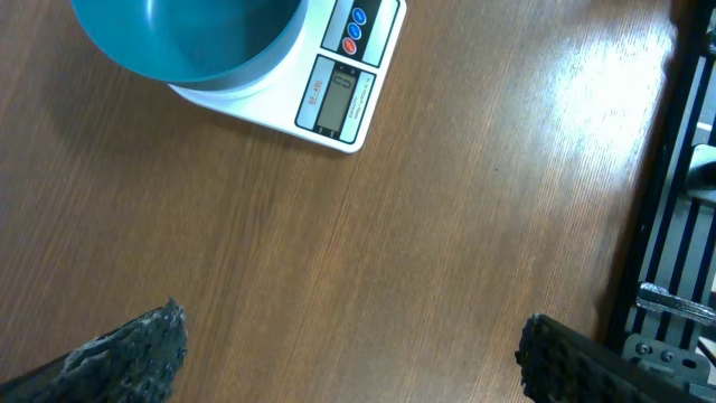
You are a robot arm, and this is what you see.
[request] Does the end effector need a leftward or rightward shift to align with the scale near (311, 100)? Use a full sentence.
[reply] For alignment with the scale near (311, 100), the direction of travel is left.
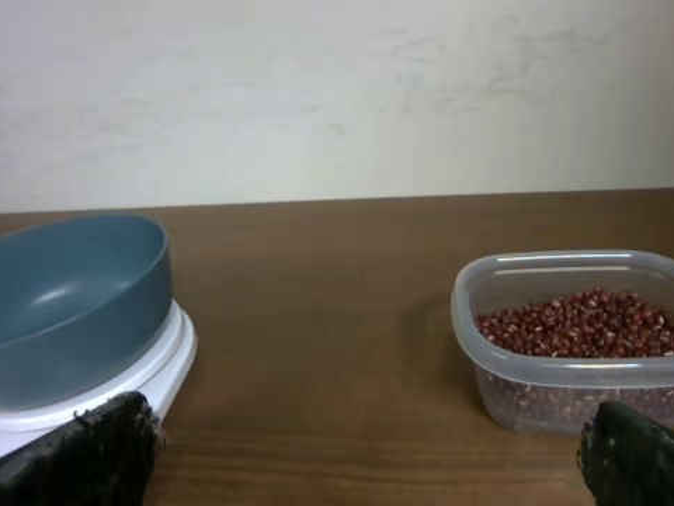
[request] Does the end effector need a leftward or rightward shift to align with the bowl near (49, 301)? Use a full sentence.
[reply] For alignment with the bowl near (49, 301), the direction of travel is left.
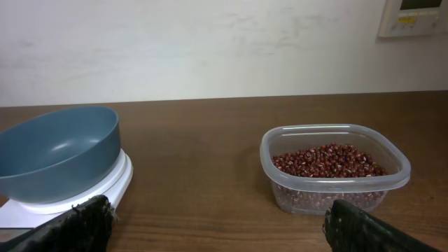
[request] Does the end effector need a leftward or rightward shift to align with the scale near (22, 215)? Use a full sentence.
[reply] For alignment with the scale near (22, 215), the direction of travel is left.
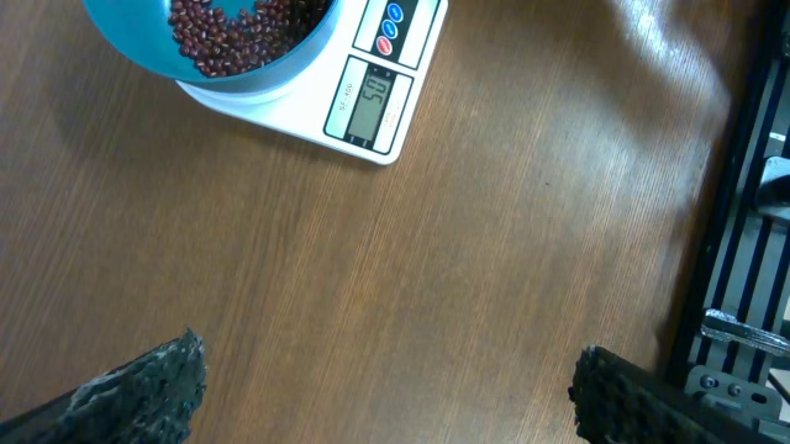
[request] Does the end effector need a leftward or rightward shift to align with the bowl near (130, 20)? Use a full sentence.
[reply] For alignment with the bowl near (130, 20), the direction of travel is left.
